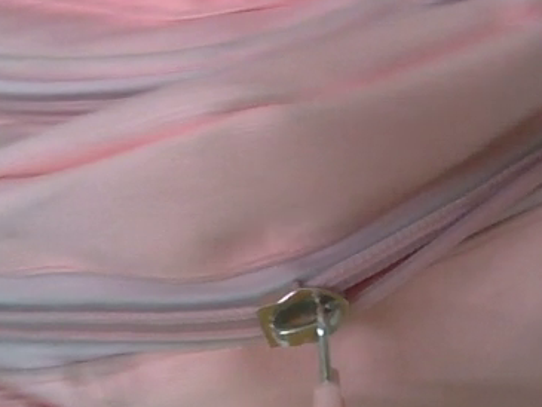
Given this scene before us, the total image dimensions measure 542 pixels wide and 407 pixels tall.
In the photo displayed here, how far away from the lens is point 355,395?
0.15 meters

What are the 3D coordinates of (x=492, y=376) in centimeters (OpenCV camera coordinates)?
(5.9, 4.6, 14.9)

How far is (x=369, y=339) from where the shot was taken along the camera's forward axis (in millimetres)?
151

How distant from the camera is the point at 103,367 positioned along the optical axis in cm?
16.8

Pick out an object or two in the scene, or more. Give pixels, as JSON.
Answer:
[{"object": "metal slider", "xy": [300, 317]}]

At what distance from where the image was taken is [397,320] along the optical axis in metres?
0.15

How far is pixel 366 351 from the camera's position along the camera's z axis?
0.493 ft

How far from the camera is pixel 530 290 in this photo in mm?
149

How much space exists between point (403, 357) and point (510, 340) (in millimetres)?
29

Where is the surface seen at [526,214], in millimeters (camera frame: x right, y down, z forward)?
(69, 3, 153)

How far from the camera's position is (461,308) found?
0.15m

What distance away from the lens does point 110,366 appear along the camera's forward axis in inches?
6.57
